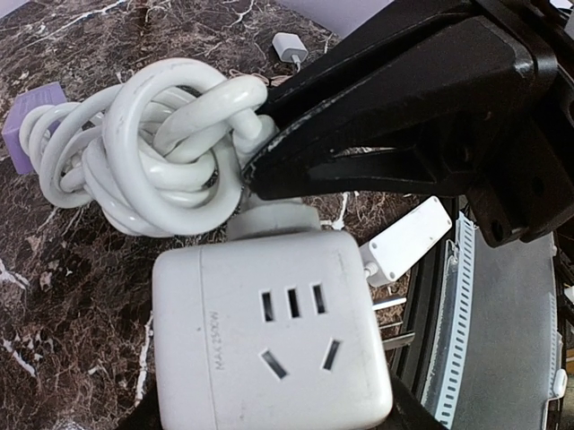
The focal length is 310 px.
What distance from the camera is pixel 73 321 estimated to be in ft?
0.64

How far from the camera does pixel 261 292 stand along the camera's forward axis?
73 millimetres

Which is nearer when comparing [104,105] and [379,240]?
[104,105]

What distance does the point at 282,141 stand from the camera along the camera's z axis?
0.256 feet

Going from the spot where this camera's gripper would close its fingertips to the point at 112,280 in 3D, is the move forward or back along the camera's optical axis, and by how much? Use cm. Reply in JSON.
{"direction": "forward", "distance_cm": 13.1}

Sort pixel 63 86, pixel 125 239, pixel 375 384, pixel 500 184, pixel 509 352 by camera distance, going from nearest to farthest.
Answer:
pixel 375 384, pixel 500 184, pixel 125 239, pixel 63 86, pixel 509 352

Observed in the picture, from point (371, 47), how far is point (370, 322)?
2.80 inches

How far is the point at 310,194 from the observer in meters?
0.09

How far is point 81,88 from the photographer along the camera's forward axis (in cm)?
27.9

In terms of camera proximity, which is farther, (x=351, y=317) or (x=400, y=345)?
(x=400, y=345)

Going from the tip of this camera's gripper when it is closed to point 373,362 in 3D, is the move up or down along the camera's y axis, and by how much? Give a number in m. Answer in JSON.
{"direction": "up", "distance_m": 0.019}

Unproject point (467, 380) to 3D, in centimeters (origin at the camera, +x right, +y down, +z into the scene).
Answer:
(24.7, 21.5, 31.1)

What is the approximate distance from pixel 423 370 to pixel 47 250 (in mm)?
399

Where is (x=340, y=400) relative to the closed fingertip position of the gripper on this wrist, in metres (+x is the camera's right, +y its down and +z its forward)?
(0.011, -0.012, -0.032)

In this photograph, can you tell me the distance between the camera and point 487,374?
327 millimetres

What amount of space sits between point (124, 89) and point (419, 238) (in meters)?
0.34

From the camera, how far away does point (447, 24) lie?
0.216 ft

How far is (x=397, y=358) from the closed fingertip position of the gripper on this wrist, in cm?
25.4

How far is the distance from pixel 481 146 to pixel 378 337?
0.06 m

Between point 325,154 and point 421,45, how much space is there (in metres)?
0.04

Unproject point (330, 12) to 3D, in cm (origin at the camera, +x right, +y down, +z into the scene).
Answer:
(10.9, -43.2, 54.8)

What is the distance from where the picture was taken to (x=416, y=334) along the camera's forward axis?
311mm

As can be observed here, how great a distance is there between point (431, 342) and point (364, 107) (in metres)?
0.34

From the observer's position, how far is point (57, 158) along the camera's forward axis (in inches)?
3.80

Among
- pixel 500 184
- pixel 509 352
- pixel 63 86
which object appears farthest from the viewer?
pixel 509 352

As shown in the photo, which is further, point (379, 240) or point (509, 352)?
point (509, 352)

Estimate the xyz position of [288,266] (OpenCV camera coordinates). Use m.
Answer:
(0.002, 0.013, 0.076)
